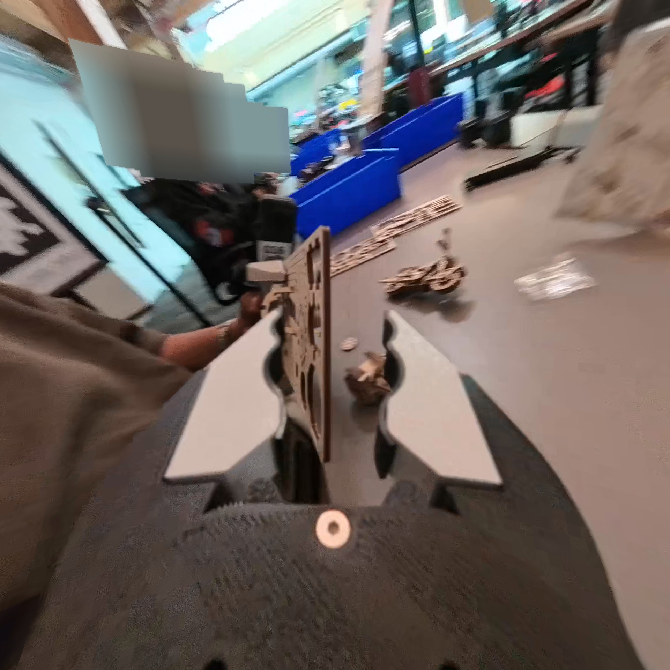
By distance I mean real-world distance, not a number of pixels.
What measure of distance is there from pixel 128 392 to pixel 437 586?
385mm

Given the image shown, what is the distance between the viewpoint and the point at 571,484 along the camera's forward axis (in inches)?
7.24

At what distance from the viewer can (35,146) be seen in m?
3.328

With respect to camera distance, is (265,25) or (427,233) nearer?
(427,233)

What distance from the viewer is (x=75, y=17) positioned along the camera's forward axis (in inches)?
50.56

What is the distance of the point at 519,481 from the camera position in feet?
0.201

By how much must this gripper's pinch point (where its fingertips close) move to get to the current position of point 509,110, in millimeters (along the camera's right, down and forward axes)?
(408, -511, 505)

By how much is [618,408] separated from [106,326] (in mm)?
568

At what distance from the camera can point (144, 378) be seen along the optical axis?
1.197 ft

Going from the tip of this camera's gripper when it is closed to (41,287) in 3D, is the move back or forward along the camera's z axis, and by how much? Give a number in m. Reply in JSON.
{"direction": "forward", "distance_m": 0.465}

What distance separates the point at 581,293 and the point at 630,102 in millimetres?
193

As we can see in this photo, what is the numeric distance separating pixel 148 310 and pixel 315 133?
3197 mm

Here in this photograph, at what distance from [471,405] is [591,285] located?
31.2cm

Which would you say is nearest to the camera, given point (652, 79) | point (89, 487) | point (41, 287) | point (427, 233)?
point (89, 487)

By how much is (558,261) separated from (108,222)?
41.38 inches

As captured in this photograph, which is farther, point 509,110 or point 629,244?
point 509,110

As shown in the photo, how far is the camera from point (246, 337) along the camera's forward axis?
0.108 meters

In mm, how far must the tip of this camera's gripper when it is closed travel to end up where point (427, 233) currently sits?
435

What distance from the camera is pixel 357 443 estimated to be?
0.897ft

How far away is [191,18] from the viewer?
15.011 feet

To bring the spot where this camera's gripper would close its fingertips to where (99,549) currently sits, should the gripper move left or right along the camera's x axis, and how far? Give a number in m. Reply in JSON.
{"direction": "left", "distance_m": 0.042}

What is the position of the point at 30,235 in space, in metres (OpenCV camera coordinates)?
(-0.656, -0.215, 0.607)

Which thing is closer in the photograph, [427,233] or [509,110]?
[427,233]

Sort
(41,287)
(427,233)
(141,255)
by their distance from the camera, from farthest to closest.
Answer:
(141,255)
(41,287)
(427,233)

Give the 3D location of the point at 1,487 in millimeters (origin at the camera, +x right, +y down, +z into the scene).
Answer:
(-225, 103, 189)

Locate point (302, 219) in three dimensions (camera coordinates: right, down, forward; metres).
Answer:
(-0.079, -0.277, 0.673)

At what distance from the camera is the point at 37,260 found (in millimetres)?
615
